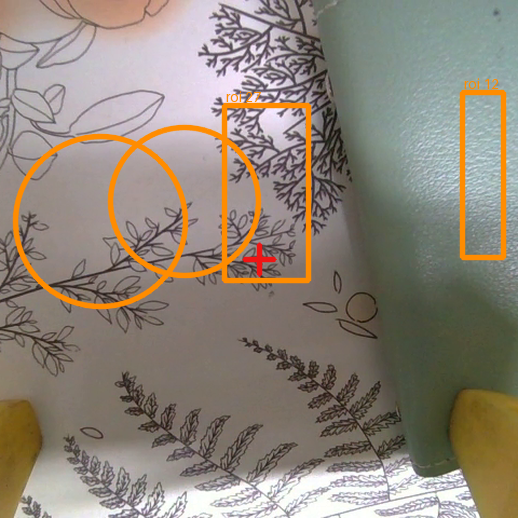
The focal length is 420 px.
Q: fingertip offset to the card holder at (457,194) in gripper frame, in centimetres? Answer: Right by 4.1 centimetres, up by 4.8 centimetres, forward by 0.8 centimetres
